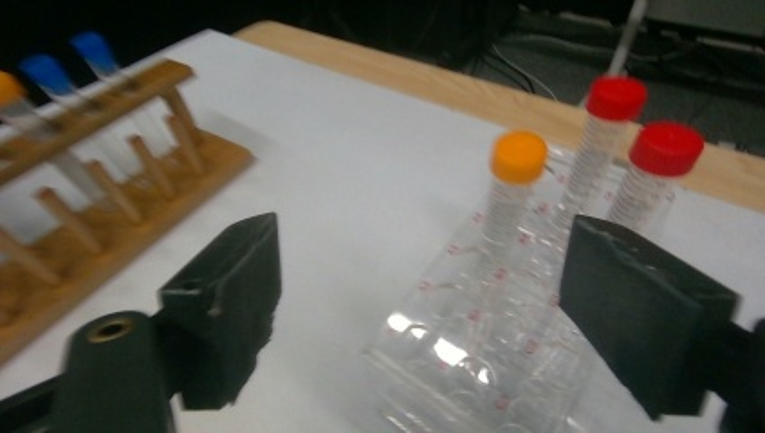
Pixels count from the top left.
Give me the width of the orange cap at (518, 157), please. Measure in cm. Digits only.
2.0
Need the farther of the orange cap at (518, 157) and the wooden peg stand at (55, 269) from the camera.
wooden peg stand
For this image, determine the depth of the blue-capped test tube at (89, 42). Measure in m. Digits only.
0.255
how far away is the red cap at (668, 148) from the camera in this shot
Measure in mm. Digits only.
137
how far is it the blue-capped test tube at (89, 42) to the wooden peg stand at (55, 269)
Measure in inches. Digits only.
6.0
